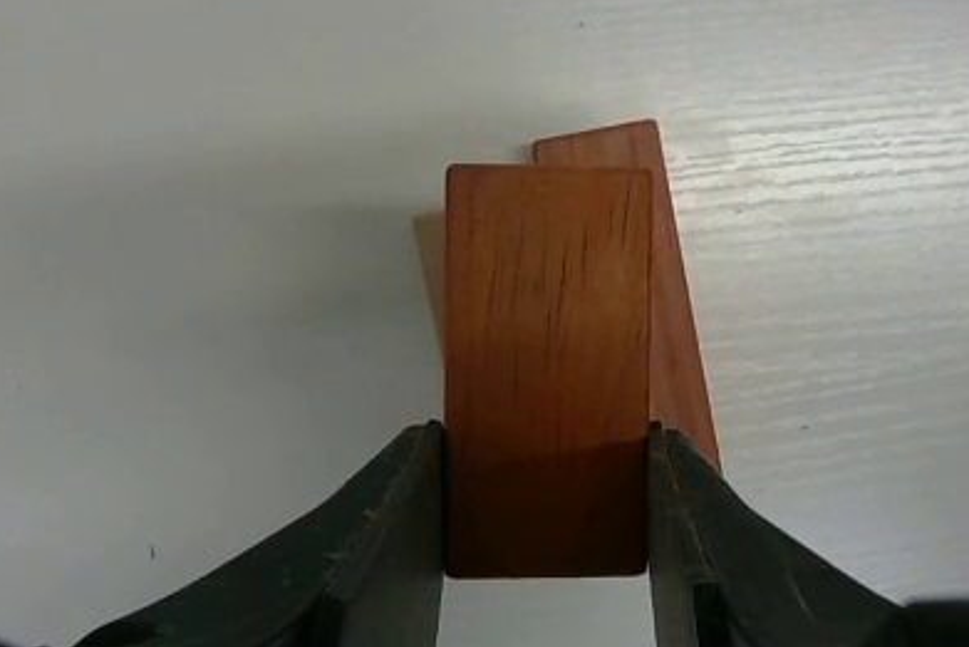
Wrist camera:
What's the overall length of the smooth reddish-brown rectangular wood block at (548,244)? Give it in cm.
The longest measurement of the smooth reddish-brown rectangular wood block at (548,244) is around 5.9 centimeters.
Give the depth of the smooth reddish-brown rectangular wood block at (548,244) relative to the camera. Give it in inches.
Looking through the camera, the smooth reddish-brown rectangular wood block at (548,244) is about 5.5 inches away.
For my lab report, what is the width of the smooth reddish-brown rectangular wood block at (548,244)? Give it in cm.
The real-world width of the smooth reddish-brown rectangular wood block at (548,244) is close to 2.9 centimeters.
